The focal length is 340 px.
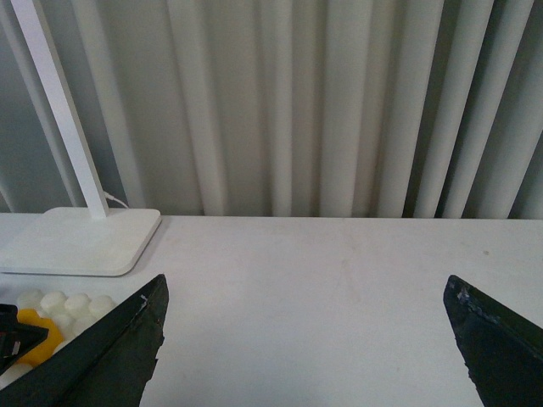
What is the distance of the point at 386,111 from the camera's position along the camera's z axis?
556 mm

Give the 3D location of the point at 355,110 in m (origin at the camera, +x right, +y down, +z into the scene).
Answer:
(0.131, -0.151, 0.524)

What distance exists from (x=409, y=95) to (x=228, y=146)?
1.013 ft

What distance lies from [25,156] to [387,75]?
26.20 inches

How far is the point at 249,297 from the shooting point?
1.405ft

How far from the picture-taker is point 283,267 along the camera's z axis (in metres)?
0.476

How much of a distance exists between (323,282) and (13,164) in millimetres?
625

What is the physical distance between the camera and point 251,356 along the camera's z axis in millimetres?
354

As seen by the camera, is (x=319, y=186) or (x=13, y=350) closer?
(x=13, y=350)

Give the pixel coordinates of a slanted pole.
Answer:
(58, 102)

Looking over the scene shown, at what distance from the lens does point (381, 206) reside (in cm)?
62.9

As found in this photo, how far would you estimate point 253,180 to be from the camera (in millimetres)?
642

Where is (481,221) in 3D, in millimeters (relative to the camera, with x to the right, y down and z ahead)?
(350, 23, 559)

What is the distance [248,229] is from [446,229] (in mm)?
322

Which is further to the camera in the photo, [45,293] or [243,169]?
[243,169]

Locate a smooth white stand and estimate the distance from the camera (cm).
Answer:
(81, 239), 51.9 cm

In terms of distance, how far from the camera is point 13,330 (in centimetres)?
28.6

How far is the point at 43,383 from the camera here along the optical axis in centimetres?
6.0
